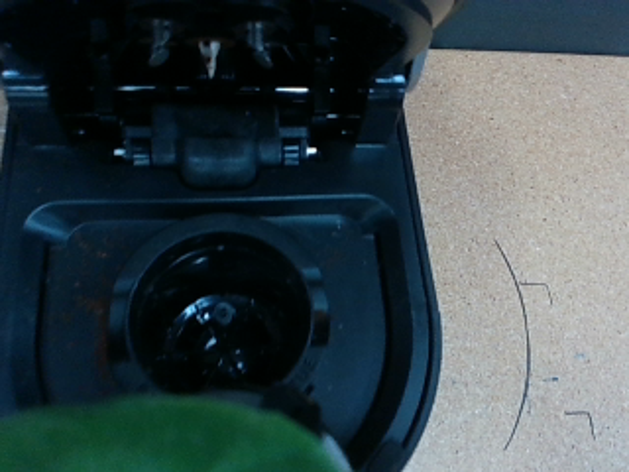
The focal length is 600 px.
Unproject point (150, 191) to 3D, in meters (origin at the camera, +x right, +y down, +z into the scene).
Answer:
(-0.049, -0.012, 0.172)

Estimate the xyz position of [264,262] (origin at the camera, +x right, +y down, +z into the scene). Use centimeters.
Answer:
(-1.8, 0.8, 18.0)

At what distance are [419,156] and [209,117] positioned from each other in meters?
0.36

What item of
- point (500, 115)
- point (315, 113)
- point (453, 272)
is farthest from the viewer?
point (500, 115)

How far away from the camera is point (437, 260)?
1.556 ft

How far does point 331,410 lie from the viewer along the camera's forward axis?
16.3 cm

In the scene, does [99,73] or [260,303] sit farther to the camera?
[260,303]

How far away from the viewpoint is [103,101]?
18.0cm

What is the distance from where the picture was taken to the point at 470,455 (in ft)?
1.37

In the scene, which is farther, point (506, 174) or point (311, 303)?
point (506, 174)

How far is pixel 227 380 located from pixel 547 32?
478mm

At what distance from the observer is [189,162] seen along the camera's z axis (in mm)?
172

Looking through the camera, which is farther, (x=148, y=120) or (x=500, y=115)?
(x=500, y=115)

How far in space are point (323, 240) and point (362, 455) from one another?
0.06 m

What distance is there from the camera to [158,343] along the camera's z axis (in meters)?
0.18

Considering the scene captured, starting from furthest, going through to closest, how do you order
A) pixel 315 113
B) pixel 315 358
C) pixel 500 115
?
1. pixel 500 115
2. pixel 315 113
3. pixel 315 358

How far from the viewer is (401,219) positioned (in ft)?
0.59

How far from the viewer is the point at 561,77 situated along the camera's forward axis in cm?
56.6

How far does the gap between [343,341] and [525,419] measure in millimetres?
314

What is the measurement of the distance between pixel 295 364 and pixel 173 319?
0.05 metres

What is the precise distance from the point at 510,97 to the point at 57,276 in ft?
1.55

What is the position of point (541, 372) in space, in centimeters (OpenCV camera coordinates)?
(16.1, 10.2, 44.8)

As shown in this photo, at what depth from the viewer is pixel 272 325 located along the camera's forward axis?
0.20 m
